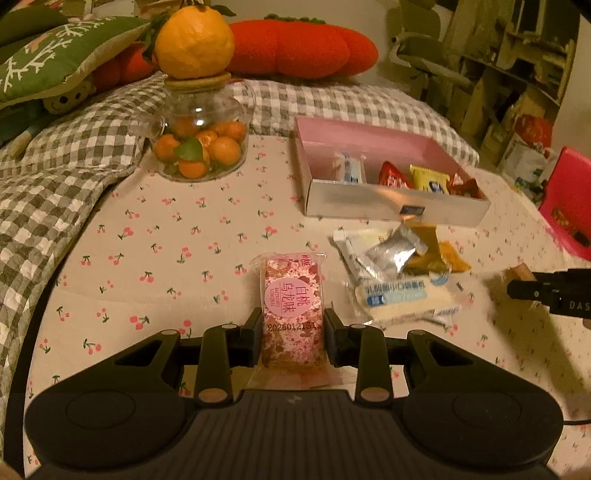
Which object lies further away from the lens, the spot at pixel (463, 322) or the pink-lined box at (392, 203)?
pink-lined box at (392, 203)
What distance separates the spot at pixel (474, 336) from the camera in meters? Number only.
0.206
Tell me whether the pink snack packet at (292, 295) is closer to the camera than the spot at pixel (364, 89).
yes
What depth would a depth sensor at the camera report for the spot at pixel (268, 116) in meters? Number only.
0.411
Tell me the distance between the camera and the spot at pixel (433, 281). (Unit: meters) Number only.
0.211
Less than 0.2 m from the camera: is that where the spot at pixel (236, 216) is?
no
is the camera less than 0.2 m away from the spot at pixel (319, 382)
yes
